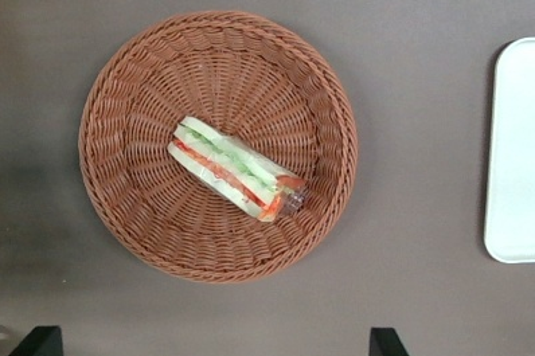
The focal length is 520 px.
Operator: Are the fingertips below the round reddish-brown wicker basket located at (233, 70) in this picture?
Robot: yes
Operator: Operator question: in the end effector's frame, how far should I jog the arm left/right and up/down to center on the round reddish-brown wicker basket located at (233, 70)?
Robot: left 13 millimeters, up 90 millimeters
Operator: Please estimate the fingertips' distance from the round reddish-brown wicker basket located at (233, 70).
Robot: roughly 434 millimeters
